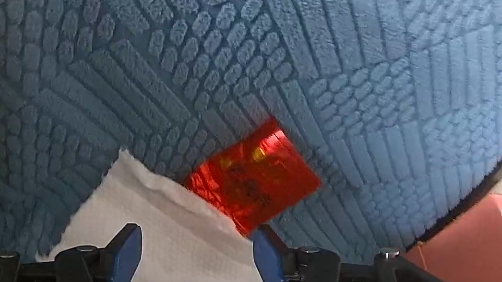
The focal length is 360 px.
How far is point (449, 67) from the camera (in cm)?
16.9
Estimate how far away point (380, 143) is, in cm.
21.8
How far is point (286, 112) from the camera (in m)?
0.204
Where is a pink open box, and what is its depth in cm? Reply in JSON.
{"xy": [487, 270], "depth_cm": 21.2}
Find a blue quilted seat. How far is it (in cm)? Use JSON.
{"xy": [247, 40], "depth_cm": 16.2}
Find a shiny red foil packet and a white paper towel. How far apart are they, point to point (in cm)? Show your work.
Shiny red foil packet: pixel (254, 191), depth ≈ 22.5 cm
White paper towel: pixel (180, 260), depth ≈ 22.6 cm
Offset in the image plane ≈ 6.5 cm
Depth offset = 22.6 − 22.5 = 0.1 cm
Straight-line distance = √(offset in the image plane² + depth offset²) = √(6.5² + 0.1²) = 6.5 cm
